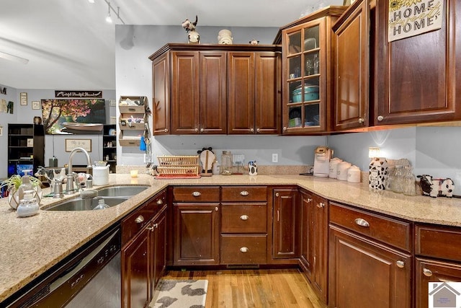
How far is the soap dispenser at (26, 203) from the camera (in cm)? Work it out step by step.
Edge pixels: (28, 190), (28, 217)
Real span ≈ 13.8 cm
Span in the image = 217 − 190 = 27 px
Focal length ≈ 230 px
Depth = focal length × real span / span in the image = 230 × 13.8 / 27 = 117.6 cm
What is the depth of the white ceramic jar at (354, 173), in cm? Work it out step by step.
Edge pixels: (354, 165), (354, 182)
Real span ≈ 17.3 cm
Span in the image = 182 − 165 = 17 px
Depth = focal length × real span / span in the image = 230 × 17.3 / 17 = 234.1 cm
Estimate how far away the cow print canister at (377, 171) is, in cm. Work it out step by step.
Edge pixels: (379, 157), (377, 189)
Real span ≈ 26.3 cm
Span in the image = √((379 − 377)² + (189 − 157)²) = 32 px
Depth = focal length × real span / span in the image = 230 × 26.3 / 32 = 189.0 cm
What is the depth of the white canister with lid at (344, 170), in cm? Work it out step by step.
Edge pixels: (345, 161), (340, 180)
Real span ≈ 20.2 cm
Span in the image = √((345 − 340)² + (180 − 161)²) = 20 px
Depth = focal length × real span / span in the image = 230 × 20.2 / 20 = 232.3 cm
